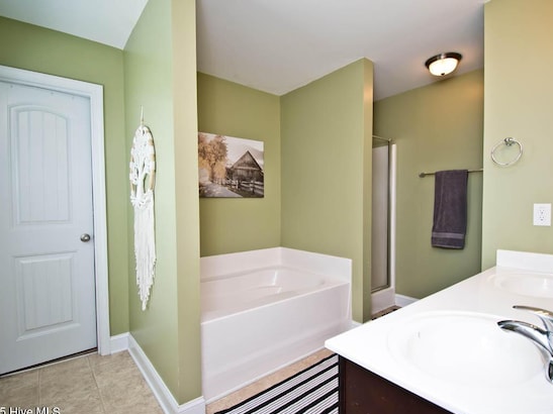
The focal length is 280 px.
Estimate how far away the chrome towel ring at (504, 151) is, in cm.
162.6
